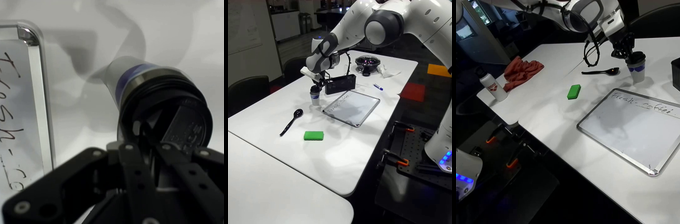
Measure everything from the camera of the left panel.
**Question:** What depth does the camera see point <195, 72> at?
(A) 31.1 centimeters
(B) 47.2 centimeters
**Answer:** A

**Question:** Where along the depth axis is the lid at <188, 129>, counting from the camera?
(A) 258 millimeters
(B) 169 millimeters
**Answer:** B

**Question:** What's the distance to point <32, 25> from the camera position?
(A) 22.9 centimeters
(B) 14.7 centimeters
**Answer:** A

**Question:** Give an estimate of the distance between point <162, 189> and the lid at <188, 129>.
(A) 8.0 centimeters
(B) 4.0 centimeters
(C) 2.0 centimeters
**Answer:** A

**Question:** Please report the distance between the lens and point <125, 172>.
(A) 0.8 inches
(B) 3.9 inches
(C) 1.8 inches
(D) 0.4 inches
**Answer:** B

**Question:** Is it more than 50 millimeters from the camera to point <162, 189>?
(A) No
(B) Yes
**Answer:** B

